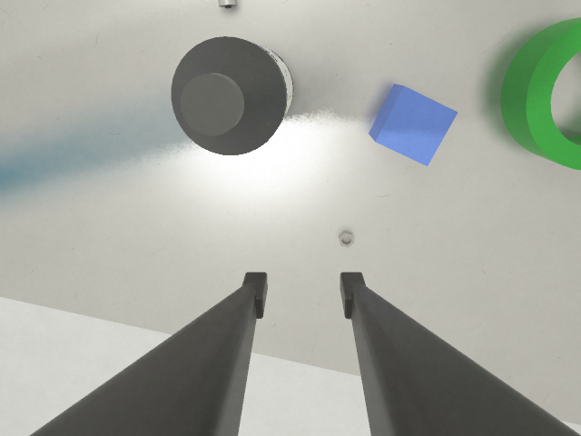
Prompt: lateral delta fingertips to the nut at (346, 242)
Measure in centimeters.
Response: 4 centimeters to the right to line up with the nut at (346, 242).

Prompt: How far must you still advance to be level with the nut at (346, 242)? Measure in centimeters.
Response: 26 centimeters from the fingertips.

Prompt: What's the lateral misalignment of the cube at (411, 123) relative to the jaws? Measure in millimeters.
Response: Approximately 81 millimeters to the right.

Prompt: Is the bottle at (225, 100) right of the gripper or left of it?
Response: Left, as far as I can tell.

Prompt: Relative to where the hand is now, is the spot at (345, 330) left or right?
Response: The answer is right.

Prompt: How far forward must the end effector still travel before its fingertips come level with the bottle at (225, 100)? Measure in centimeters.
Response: 9 centimeters more.

